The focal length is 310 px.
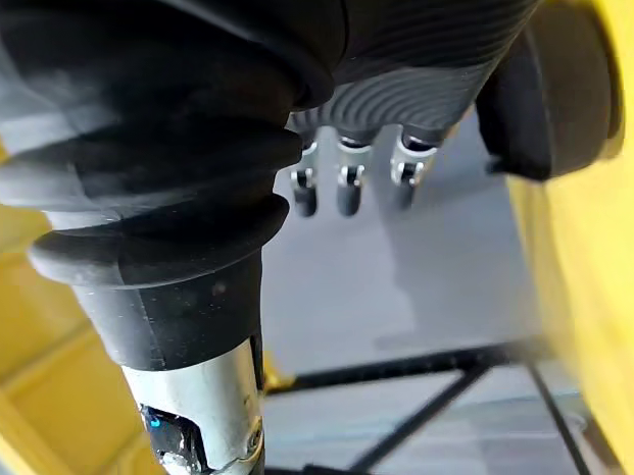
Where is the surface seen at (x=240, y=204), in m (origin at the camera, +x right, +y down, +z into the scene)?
(-0.015, -0.007, 0.062)

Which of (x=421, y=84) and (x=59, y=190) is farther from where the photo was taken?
(x=421, y=84)

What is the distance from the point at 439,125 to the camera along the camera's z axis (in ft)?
0.370

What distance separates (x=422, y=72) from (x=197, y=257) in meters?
0.074

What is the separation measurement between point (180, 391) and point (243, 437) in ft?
0.087

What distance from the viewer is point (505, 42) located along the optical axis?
7.8cm

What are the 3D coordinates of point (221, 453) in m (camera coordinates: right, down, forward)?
(-0.027, 0.060, 0.083)

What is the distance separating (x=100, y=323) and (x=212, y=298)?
25mm

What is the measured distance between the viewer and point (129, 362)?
0.225 ft

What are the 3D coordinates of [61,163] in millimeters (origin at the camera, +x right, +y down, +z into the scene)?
(-39, -11, 47)

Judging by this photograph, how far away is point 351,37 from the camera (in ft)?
0.219

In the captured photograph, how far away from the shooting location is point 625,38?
15.1 cm

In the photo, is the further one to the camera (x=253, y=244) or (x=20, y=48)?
(x=253, y=244)

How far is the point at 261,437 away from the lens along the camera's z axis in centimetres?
9.4

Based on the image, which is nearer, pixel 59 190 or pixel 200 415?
pixel 59 190

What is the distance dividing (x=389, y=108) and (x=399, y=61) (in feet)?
0.071

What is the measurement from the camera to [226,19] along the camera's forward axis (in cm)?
4.5

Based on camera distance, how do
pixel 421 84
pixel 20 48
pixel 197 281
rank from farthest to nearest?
pixel 421 84 > pixel 197 281 > pixel 20 48

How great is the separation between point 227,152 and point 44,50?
1.03 inches

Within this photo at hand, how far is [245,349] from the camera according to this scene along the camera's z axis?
3.10 inches

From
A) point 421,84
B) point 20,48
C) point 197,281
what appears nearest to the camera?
point 20,48

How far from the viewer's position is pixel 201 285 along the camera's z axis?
64 mm
